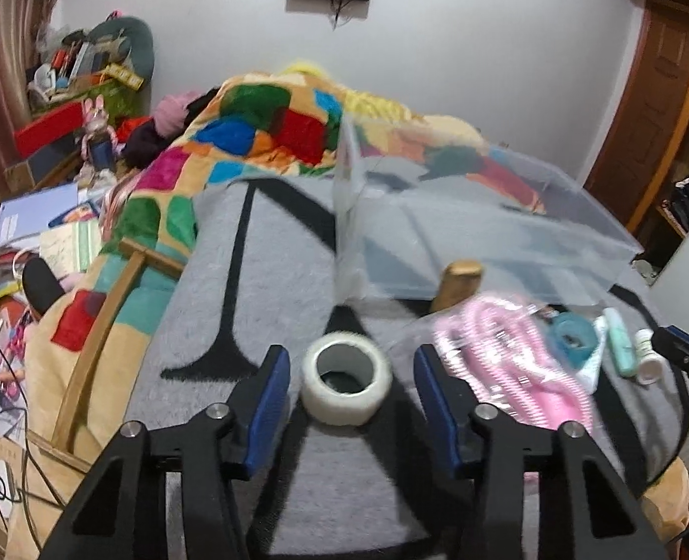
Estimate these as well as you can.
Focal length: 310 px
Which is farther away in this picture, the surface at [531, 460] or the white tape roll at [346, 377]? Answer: The white tape roll at [346, 377] is the more distant one.
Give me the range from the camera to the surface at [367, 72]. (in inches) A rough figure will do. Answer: Estimated at 54in.
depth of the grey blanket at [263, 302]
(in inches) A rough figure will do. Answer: I'd say 7in.
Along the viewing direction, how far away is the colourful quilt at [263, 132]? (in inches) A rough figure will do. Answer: I'd say 23in.
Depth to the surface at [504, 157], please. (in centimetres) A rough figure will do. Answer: Roughly 27cm.
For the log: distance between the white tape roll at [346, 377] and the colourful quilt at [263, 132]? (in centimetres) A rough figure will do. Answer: Somewhere around 60cm.
